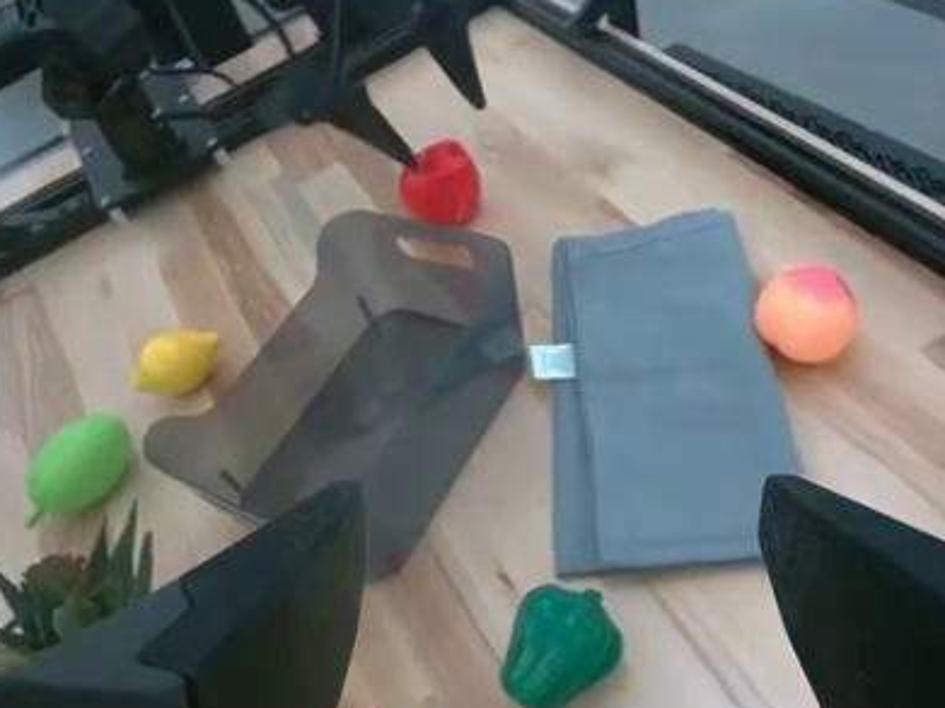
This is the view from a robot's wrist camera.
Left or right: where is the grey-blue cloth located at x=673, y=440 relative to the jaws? Right
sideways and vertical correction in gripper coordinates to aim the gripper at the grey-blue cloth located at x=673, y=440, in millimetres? Right: 84 millimetres and down: 123 millimetres
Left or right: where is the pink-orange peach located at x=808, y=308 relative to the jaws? Right
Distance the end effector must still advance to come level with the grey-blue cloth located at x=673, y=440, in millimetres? 276 millimetres
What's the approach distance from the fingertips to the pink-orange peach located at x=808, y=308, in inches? 11.7 inches
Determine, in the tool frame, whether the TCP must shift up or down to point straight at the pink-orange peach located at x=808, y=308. Down
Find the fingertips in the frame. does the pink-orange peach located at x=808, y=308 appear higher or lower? Higher
